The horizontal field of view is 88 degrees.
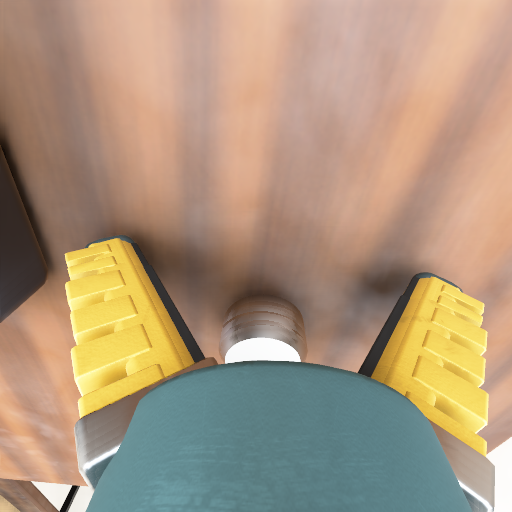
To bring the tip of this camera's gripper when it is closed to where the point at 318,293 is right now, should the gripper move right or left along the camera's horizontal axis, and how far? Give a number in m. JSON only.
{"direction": "right", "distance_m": 0.024}

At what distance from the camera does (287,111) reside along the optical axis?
9.0 centimetres

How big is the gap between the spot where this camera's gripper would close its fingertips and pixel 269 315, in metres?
0.016

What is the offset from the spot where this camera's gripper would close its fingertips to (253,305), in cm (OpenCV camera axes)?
(-0.8, 1.2, 1.1)

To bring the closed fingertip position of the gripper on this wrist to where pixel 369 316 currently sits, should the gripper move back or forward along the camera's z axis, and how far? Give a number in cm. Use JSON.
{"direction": "forward", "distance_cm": 2.2}

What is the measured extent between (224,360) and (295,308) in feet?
0.142

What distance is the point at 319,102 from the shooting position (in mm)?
88

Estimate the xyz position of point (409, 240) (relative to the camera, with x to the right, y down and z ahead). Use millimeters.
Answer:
(66, -7, 114)

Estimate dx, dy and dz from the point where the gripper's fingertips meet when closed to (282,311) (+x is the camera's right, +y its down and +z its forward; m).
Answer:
(0.006, 0.015, 0.009)

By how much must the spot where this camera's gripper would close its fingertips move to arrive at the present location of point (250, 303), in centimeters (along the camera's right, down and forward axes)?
(-1.0, 1.2, 1.3)

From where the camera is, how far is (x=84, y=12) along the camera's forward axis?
7.8cm

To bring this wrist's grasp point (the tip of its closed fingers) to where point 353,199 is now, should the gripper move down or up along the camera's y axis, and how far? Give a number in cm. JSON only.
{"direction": "up", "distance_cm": 3.4}

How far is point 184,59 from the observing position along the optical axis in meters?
0.083

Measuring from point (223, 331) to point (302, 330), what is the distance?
0.038m

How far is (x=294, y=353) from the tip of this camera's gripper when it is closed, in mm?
35

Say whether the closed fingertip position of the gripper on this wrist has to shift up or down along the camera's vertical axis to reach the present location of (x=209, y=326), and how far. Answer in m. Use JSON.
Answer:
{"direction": "down", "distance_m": 0.028}

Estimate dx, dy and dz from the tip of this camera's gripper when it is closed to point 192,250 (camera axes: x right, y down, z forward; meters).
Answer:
(-0.036, -0.014, 0.004)

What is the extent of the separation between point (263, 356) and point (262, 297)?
0.091ft

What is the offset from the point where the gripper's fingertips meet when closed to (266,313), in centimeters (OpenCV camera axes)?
(-0.2, 1.5, 0.6)

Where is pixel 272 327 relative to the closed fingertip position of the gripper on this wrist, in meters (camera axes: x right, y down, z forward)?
(0.000, 0.020, 0.001)
